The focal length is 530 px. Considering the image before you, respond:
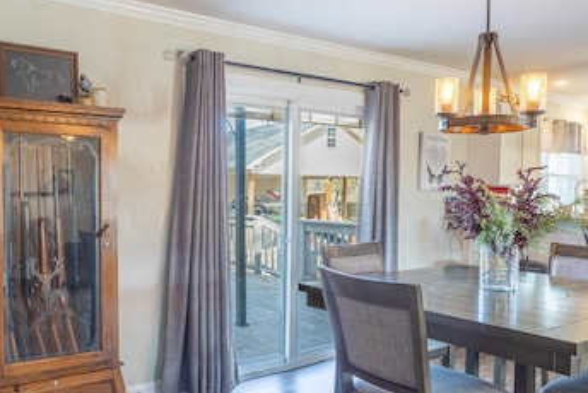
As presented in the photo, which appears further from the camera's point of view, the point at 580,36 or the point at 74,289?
the point at 580,36

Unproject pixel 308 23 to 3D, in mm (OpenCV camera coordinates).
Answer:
(83, -1134, 3551)

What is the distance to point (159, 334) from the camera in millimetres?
3267

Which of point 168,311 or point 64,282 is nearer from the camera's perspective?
point 64,282

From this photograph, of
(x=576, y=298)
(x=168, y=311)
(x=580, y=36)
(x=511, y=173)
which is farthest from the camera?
(x=511, y=173)

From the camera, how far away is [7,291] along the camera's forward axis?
2.48 metres

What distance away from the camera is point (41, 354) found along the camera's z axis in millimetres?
2536

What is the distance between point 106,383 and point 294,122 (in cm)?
225

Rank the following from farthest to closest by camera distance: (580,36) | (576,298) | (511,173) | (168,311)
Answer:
(511,173) → (580,36) → (168,311) → (576,298)

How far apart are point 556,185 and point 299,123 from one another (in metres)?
3.79

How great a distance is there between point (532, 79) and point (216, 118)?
1741 millimetres

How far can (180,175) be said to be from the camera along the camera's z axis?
3.27m

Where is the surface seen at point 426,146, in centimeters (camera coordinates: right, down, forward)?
(115, -44, 484)

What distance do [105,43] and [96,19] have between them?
0.45 feet

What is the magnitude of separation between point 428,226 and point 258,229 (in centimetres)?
169

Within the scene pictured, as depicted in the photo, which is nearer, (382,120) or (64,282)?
(64,282)

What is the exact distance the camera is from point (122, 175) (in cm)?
312

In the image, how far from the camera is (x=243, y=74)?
3.63 m

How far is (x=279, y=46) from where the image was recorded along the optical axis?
12.6ft

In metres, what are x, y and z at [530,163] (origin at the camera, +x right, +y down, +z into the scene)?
(2.46, -0.34, 5.87)

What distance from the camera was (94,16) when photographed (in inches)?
118

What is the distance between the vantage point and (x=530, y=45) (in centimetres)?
420

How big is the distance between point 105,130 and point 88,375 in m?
1.25
